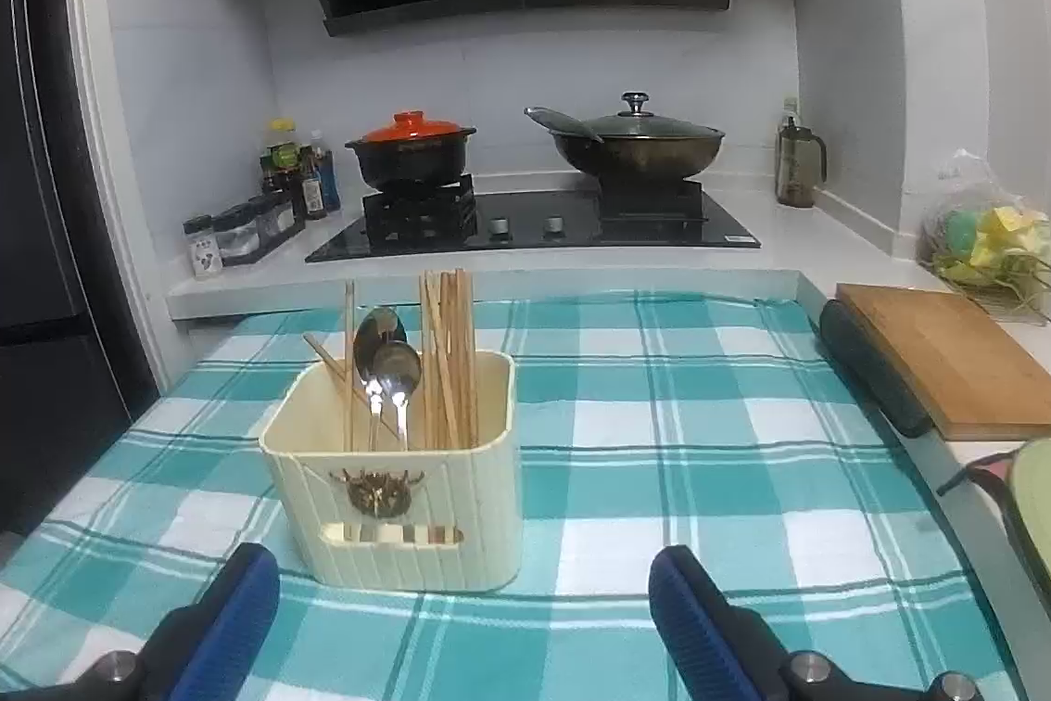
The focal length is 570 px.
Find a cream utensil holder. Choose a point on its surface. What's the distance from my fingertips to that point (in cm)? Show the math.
Where the fingertips would meet: pixel (465, 549), depth ≈ 12.9 cm
Cream utensil holder: pixel (386, 518), depth ≈ 34.6 cm
Forward = object depth − fingertip depth = 34.6 − 12.9 = 21.7 cm
Right of the fingertips ≈ -4.7 cm
Down from the fingertips ≈ 4.2 cm
Straight-line distance = √(forward² + right² + down²) = √(21.7² + (-4.7)² + 4.2²) = 22.6 cm
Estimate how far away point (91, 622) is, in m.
0.363
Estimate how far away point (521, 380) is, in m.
0.620
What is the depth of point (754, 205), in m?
1.019
